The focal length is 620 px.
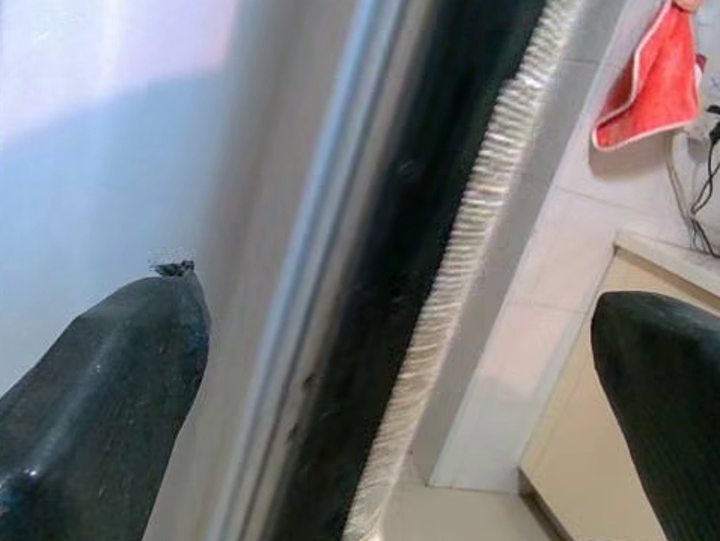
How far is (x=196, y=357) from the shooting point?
0.091 m

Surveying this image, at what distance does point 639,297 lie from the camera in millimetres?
95

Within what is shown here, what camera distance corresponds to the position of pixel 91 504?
0.206 ft

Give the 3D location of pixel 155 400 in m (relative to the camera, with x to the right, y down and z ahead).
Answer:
(-0.027, 0.017, 0.080)

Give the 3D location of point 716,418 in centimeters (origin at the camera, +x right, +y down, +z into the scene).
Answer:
(4.1, 1.7, 7.1)

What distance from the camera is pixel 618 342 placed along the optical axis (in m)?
0.094

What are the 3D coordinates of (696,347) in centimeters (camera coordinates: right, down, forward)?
(4.1, 0.9, 7.6)

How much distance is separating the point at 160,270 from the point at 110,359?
0.174 feet

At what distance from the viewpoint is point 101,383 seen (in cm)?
6.8

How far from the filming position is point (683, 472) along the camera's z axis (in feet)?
0.255

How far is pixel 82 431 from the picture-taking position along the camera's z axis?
0.207 feet

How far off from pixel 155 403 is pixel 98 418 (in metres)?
0.014

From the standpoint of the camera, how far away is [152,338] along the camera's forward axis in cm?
7.8

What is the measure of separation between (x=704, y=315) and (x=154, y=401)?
0.074 meters

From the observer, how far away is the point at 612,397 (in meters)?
0.097
